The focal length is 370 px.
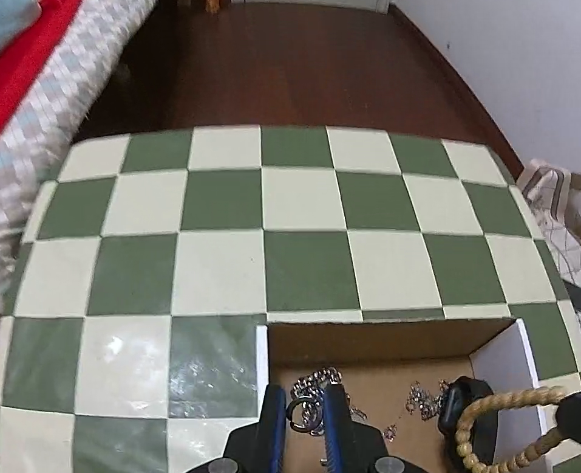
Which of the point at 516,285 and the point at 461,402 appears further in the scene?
the point at 516,285

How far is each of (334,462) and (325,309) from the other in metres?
0.215

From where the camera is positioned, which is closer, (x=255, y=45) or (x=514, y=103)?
(x=514, y=103)

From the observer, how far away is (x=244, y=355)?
0.856ft

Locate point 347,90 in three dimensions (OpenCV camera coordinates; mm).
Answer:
(207, -553, 1318)

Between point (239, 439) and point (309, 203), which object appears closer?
point (239, 439)

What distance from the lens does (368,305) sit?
0.967ft

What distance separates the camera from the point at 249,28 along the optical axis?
1627 mm

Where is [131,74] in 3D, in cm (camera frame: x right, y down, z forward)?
(-63.0, -67.2, 130.5)

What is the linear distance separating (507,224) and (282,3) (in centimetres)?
209.1

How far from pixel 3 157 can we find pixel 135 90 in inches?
39.95

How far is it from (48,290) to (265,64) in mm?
1336

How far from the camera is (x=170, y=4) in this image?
1.799 metres

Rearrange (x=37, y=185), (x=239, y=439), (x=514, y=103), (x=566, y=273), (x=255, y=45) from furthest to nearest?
1. (x=255, y=45)
2. (x=514, y=103)
3. (x=566, y=273)
4. (x=37, y=185)
5. (x=239, y=439)

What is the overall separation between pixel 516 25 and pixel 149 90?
4.341ft

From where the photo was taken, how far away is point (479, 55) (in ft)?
4.045

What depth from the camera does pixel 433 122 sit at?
4.179 ft

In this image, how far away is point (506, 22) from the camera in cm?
102.7

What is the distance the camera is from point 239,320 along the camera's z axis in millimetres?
278

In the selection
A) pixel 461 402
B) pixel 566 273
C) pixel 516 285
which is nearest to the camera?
pixel 461 402

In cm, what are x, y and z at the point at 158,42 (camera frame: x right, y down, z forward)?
(-60.6, -92.1, 149.3)

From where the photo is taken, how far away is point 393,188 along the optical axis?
0.380 m

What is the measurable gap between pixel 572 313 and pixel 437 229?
18.1 centimetres
